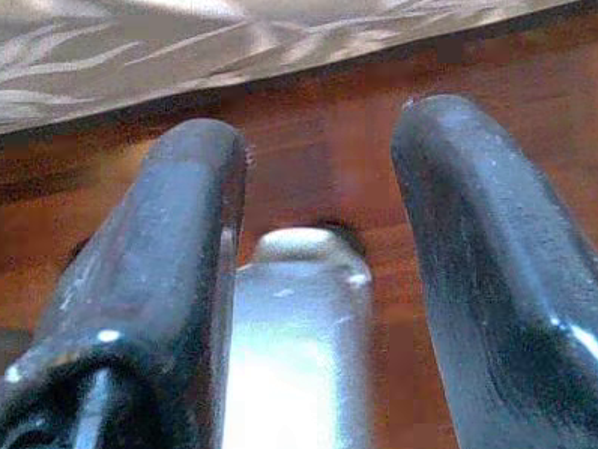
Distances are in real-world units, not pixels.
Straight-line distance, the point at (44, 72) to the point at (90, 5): 8.0 cm.
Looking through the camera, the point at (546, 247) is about 6.1 cm away.
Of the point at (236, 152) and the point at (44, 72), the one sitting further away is the point at (44, 72).
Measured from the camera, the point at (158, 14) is 32.7 cm away.
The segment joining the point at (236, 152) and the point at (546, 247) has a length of 4.4 cm.
